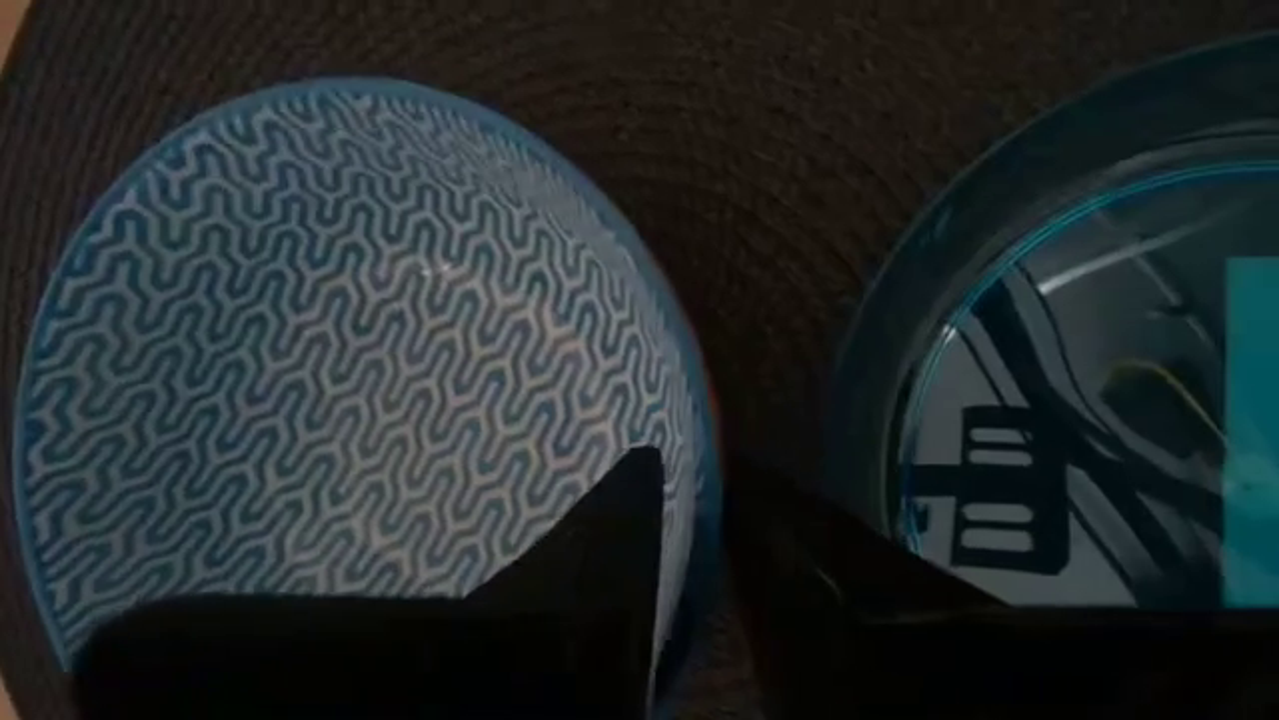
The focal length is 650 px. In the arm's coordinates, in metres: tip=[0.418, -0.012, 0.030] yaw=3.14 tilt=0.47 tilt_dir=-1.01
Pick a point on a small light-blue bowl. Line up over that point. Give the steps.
Small light-blue bowl: at (360, 361)
Going straight down, the gripper lands at: (725, 462)
Error right in the picture ≈ -0.069 m
Error up in the picture ≈ 0.021 m
Picture right, in the arm's axes = (cos(yaw), sin(yaw)) = (cos(3.14), sin(3.14)) = (-1.000, 0.002)
Picture up, in the arm's axes = (-sin(yaw), cos(yaw)) = (-0.002, -1.000)
Move = error right · picture right + error up · picture up = -0.069 · (-1.000, 0.002) + 0.021 · (-0.002, -1.000) = (0.069, -0.021) m
Goal = tip + move = (0.418, -0.012) + (0.069, -0.021) = (0.487, -0.033) m
Length of the move = √(0.069² + (-0.021)²) = 0.072 m
Already lined up (within 0.02 m)? 0.072 ≥ 0.02, so no
